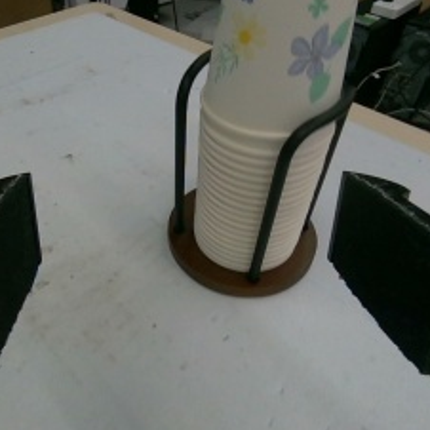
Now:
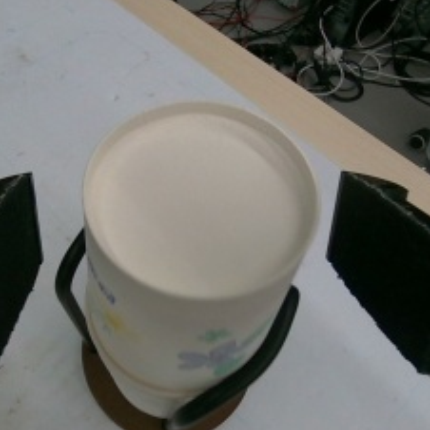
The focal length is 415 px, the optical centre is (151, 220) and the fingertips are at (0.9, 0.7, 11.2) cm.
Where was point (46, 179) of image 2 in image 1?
[121, 139]
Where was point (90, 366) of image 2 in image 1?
[177, 247]
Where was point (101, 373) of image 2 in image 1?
[189, 245]
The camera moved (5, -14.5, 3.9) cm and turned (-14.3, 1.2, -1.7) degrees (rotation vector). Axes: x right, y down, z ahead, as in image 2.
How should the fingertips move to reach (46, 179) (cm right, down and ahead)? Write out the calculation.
In image 1: (121, 139)
Lens distortion: small
Corrected for the turn = (121, 139) rotated by (14.3, -1.2, 1.7) degrees = (113, 22)
Shift in y = 22 - 179 = -157 px
Pixels from centre = 22 - 220 = -198 px
Depth = (focal length * move down - pixels from centre * move ahead) / shift = (415 * (-14.5) - (-198) * 3.9) / (-157) = (-6017.5 - (-772.2)) / (-157) = -5245.3 / (-157) = 33.4 cm
Right of the camera = (x - centre x) * depth / focal length = (46 - 151) * 33.4 / 415 = -8.5 cm
Down from the camera = (y - centre y) * depth / focal length = (179 - 220) * 33.4 / 415 = -3.3 cm
Offset = (right, down, depth) - fingertips = (-8.5, -3.3, 33.4) - (0.9, 0.7, 11.2) = (-9.4, -4.0, 22.2) cm
Between the fingers? no
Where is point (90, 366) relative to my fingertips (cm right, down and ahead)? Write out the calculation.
In image 1: (177, 247)
Lens distortion: small
Corrected for the turn = (177, 247) rotated by (14.3, -1.2, 1.7) degrees = (169, 143)
Shift in y = 143 - 366 = -223 px
Pixels from centre = 143 - 220 = -77 px
Depth = (focal length * move down - pixels from centre * move ahead) / shift = (415 * (-14.5) - (-77) * 3.9) / (-223) = (-6017.5 - (-300.3)) / (-223) = -5717.2 / (-223) = 25.6 cm
Right of the camera = (x - centre x) * depth / focal length = (90 - 151) * 25.6 / 415 = -3.8 cm
Down from the camera = (y - centre y) * depth / focal length = (366 - 220) * 25.6 / 415 = 9.0 cm
Offset = (right, down, depth) - fingertips = (-3.8, 9.0, 25.6) - (0.9, 0.7, 11.2) = (-4.7, 8.3, 14.4) cm
Between the fingers? no
